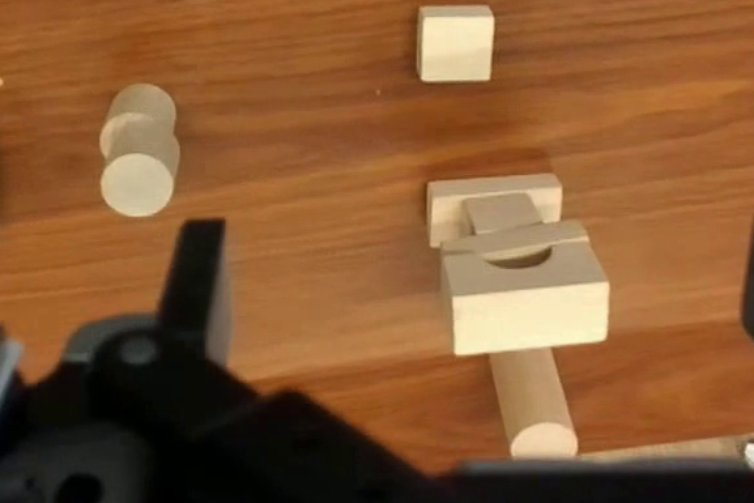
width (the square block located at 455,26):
32 millimetres.
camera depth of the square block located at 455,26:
408 millimetres.
